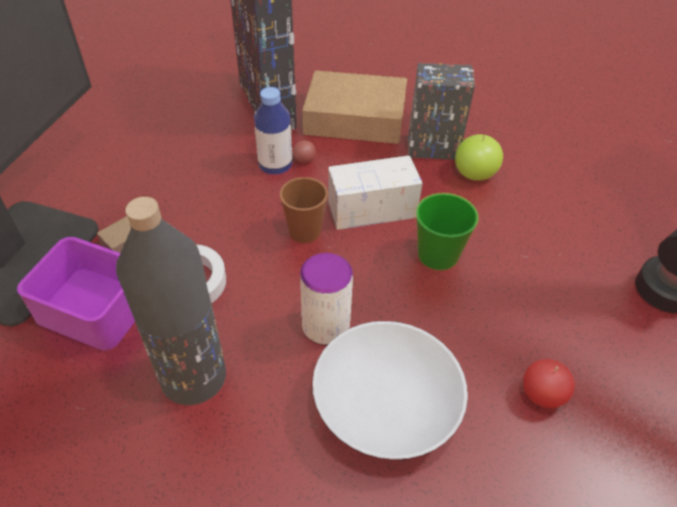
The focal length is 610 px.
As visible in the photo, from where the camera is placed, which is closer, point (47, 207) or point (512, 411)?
point (512, 411)

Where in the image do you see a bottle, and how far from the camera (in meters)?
[170, 305], 0.622 meters

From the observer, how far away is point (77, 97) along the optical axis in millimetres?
958

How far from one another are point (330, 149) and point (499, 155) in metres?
0.29

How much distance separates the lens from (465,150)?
3.382 feet

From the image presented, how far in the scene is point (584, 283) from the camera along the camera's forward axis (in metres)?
0.93

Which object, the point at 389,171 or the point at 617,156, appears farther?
the point at 617,156

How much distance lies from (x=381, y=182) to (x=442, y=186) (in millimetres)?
157

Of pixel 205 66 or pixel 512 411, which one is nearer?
pixel 512 411

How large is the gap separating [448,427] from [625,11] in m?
1.19

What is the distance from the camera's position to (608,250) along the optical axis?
3.182 feet

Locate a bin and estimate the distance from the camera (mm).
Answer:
[79, 291], 891 mm

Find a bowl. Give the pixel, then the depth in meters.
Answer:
(390, 389), 0.797 meters

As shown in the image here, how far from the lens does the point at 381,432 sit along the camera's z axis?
75.8 cm

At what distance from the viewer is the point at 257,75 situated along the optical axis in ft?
3.54

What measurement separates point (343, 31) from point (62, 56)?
683 millimetres

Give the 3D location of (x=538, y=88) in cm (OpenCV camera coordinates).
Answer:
(40.1, -33.3, 125.8)

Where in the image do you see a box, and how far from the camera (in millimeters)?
(355, 107), 1115 millimeters

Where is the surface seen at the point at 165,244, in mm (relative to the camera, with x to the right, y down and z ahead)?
(-169, -8, 594)

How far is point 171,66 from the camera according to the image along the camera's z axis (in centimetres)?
129.4

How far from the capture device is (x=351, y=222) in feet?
3.23
